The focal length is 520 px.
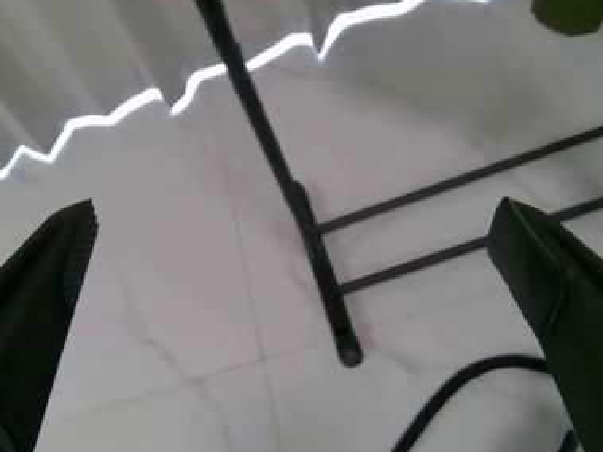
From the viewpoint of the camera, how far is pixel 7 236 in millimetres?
1260

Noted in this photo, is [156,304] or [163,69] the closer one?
[156,304]

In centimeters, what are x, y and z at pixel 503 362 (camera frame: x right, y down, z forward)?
(31.7, 21.6, 84.7)

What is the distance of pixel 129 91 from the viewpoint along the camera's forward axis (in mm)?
1371

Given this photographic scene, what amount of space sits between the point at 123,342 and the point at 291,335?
35.1cm

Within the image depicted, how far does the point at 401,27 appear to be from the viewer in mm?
1326

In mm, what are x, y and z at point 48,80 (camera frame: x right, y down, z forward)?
(-668, -386, 1298)

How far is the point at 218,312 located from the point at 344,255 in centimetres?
27.0

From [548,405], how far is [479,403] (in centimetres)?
9.5

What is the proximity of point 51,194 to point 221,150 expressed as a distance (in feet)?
1.574

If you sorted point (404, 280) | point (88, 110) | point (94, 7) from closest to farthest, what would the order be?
point (404, 280) < point (94, 7) < point (88, 110)

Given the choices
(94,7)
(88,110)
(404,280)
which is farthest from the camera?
(88,110)

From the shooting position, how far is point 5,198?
1.339m

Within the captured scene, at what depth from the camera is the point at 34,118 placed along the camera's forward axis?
1332mm

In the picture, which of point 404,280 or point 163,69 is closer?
point 404,280

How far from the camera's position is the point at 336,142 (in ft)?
3.861

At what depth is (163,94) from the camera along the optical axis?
1.335 metres

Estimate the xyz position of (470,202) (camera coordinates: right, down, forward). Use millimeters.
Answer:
(318, -44, 1017)

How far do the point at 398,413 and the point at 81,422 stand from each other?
1.917 feet

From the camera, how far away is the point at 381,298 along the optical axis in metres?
0.950

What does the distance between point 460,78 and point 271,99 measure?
441 mm

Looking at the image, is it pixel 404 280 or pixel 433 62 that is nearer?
pixel 404 280

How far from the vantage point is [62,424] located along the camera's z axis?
94.4 cm
